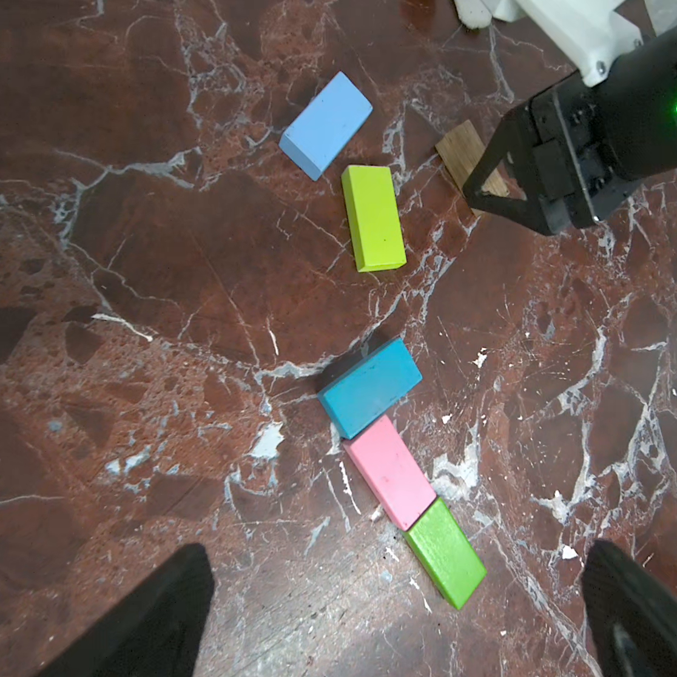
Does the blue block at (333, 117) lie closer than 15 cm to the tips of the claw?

no

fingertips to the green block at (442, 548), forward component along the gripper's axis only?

10.6 cm

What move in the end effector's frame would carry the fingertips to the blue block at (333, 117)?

left by 4.0 cm / up by 8.5 cm / forward by 22.0 cm

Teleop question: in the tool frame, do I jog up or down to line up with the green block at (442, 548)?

down

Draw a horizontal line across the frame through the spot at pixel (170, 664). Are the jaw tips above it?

yes

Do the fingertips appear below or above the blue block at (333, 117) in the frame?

below

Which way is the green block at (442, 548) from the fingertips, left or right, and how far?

right by 2.8 cm

